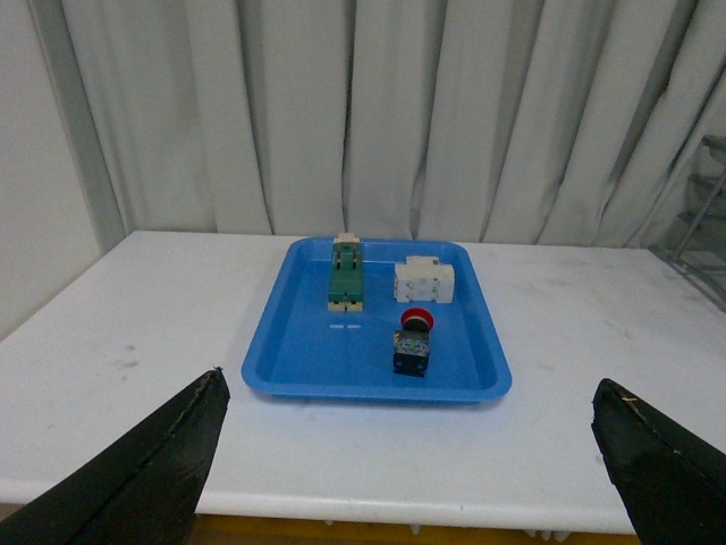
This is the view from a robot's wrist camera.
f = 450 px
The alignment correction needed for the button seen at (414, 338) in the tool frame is 46 mm to the right and 224 mm down.
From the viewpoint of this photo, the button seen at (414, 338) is 478 mm away.
